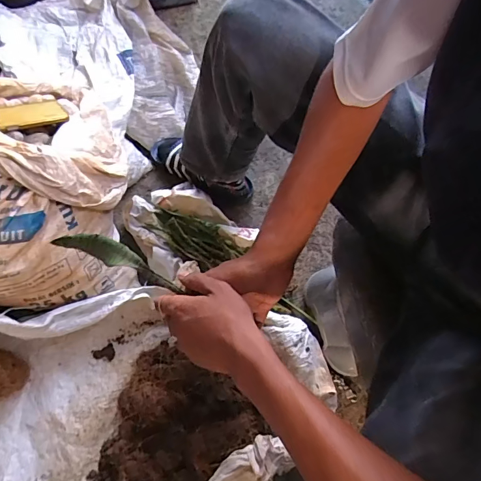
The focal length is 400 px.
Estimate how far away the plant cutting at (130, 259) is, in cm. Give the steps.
Edge pixels: (56, 238), (197, 294)
Actual span: about 19.6 cm
Apparent span = sqrt((197 - 56)^2 + (294 - 238)^2) = 152 px
Distance from the camera = focal length * actual span / apparent span = 400 * 19.6 / 152 = 51.6 cm
